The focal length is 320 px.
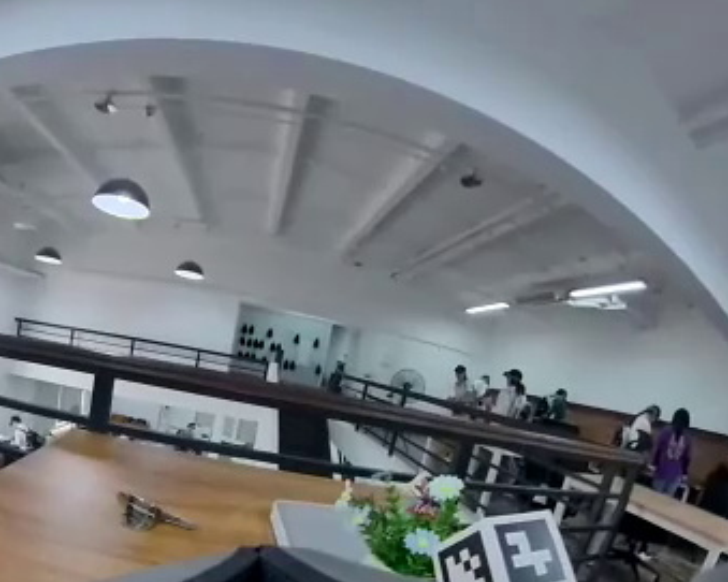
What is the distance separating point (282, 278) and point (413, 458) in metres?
4.930

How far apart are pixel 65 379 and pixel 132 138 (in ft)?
16.980

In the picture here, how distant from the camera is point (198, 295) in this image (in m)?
6.857

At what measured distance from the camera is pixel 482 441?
3.943 feet

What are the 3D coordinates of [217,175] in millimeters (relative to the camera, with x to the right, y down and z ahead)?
(-2287, -2047, 5158)

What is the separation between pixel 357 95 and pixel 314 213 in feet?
16.914

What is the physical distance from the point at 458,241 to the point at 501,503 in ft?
13.912

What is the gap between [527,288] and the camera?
666.8 centimetres

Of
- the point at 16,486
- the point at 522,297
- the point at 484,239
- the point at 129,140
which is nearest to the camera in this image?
the point at 16,486

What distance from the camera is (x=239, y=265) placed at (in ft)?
23.191

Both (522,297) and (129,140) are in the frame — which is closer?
(129,140)

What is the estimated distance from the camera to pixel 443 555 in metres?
0.240

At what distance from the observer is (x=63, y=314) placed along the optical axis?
5.617 meters

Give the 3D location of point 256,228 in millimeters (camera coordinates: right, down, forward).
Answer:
(-2298, -1460, 7139)

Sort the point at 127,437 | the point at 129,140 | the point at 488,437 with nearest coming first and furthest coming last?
the point at 127,437 → the point at 488,437 → the point at 129,140

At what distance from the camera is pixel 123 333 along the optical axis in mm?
6180

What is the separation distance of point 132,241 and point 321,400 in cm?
740.0

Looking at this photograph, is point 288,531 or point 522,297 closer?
point 288,531

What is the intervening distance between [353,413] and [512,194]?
4.328 meters

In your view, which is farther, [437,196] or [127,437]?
[437,196]

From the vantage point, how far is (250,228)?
7.096 meters

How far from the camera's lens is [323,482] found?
81.4cm

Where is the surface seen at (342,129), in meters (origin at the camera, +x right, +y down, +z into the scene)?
(-0.187, -1.996, 4.106)
